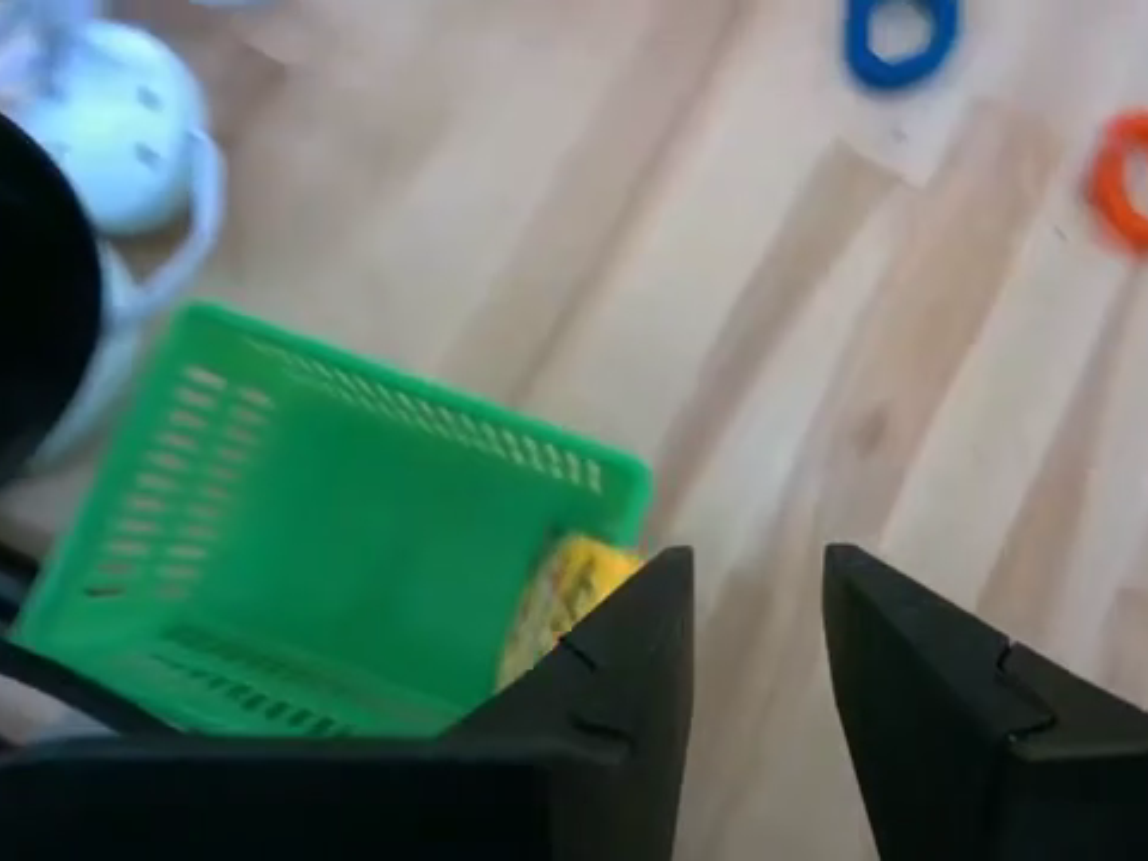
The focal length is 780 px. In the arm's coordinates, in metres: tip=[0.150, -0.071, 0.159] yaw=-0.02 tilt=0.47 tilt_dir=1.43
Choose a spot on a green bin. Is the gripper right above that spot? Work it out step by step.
Green bin: pixel (314, 563)
Where the gripper would land: (693, 547)
Offset right in the image: about -0.134 m
Offset up in the image: about -0.006 m
Image right, in the arm's axes = (cos(yaw), sin(yaw)) = (cos(-0.02), sin(-0.02)) = (1.000, -0.020)
Image up, in the arm's axes = (-sin(yaw), cos(yaw)) = (0.020, 1.000)
Move = offset right * image right + offset up * image up = -0.134 * (1.000, -0.020) + (-0.006) * (0.020, 1.000) = (-0.134, -0.003) m
New position = tip + move = (0.150, -0.071) + (-0.134, -0.003) = (0.016, -0.074) m
Length of the move = sqrt((-0.134)^2 + (-0.003)^2) = 0.134 m
Lined up (within 0.02 m)? 0.134 >= 0.02, so no
